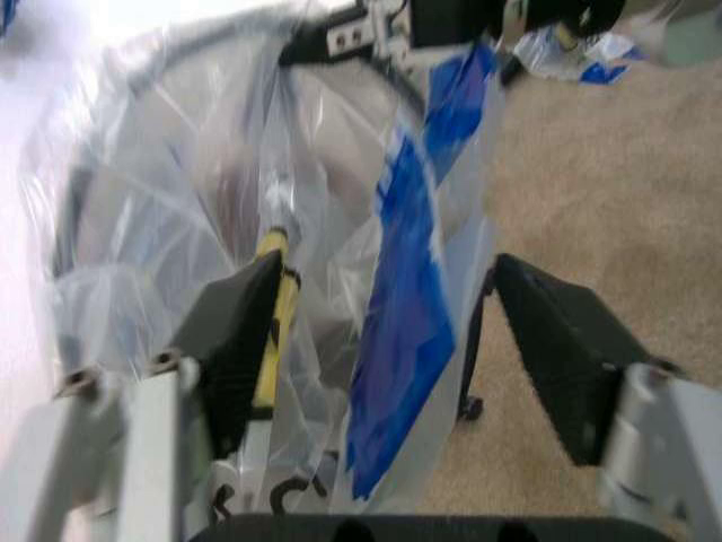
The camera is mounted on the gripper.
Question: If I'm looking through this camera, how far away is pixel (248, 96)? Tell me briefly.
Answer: The distance between the lens and pixel (248, 96) is 22.1 centimeters.

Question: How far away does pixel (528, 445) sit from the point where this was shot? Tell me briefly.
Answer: The camera is separated from pixel (528, 445) by 47.0 centimeters.

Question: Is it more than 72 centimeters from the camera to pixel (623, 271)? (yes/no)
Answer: No.

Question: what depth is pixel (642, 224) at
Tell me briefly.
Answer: From the lens, pixel (642, 224) is about 56.4 centimeters away.

